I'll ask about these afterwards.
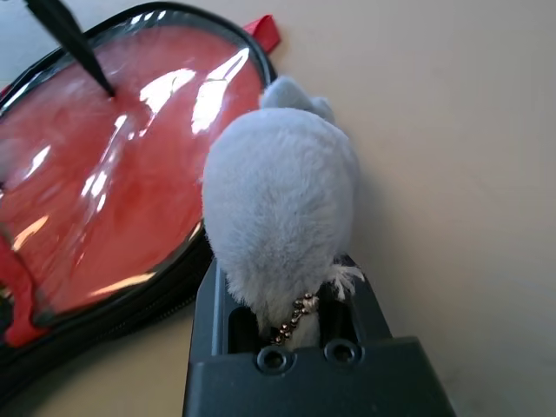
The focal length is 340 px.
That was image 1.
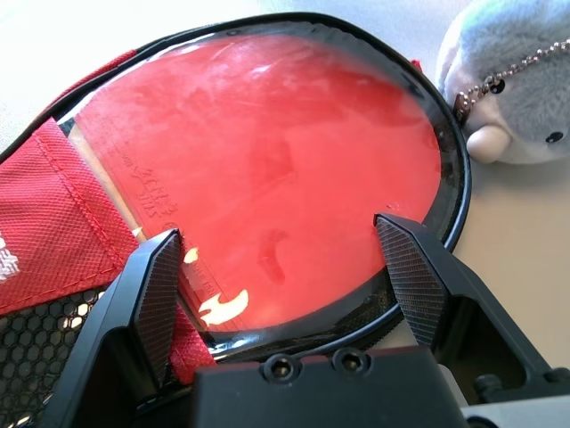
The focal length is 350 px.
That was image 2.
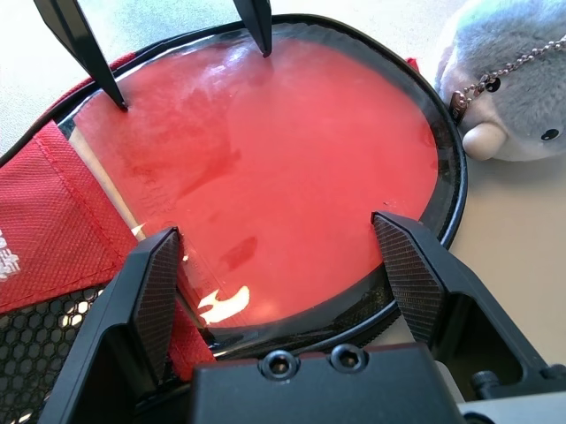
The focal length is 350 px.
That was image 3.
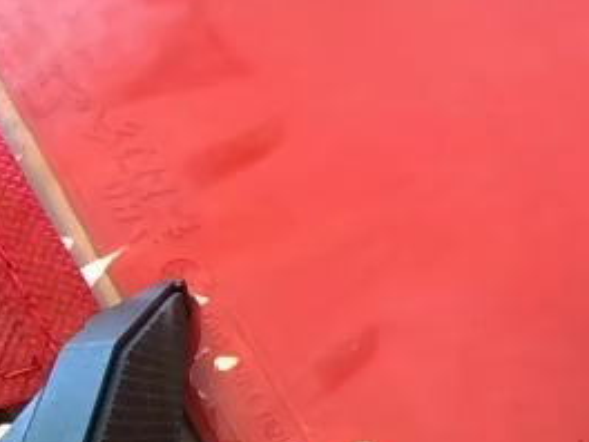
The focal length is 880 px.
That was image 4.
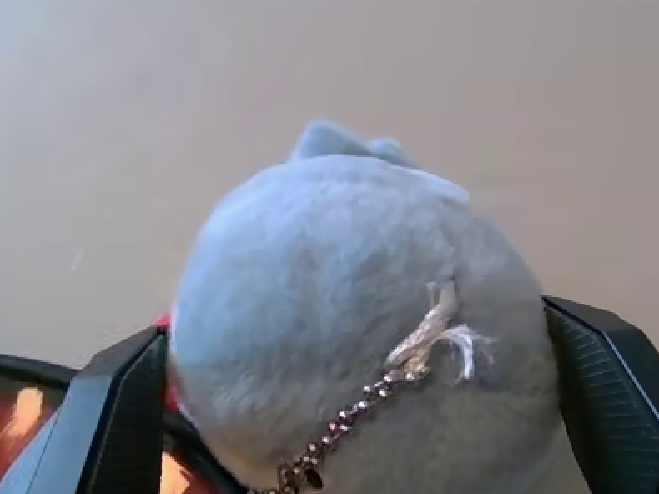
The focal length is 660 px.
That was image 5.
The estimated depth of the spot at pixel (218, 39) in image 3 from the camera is 17.5cm.
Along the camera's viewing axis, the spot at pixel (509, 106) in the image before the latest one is 13.9cm out.
